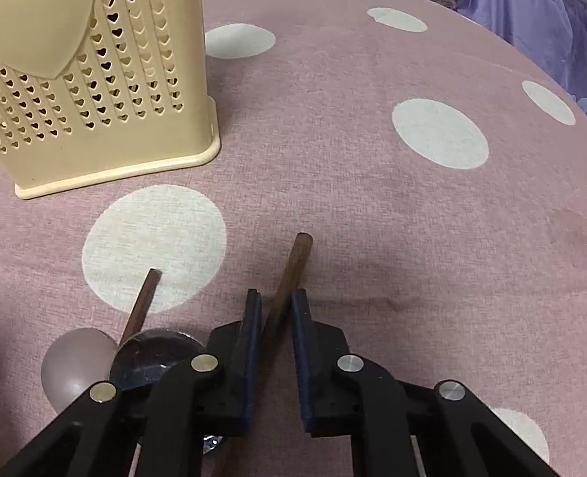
point x=0, y=108 depth from viewpoint (centimetres) ... 9.9
the steel spoon bowl at x=155, y=353 depth from viewpoint (centimetres) ... 9.2
the holder at x=58, y=46 depth from viewpoint (centimetres) ... 8.8
the chopstick at x=296, y=261 depth from viewpoint (centimetres) ... 14.1
the grey spoon bowl at x=76, y=362 depth from viewpoint (centimetres) ... 10.9
point x=477, y=226 depth from viewpoint (centimetres) ... 15.8
point x=396, y=321 observed depth (centimetres) ... 13.0
measured depth of point x=169, y=176 (centimetres) ... 16.2
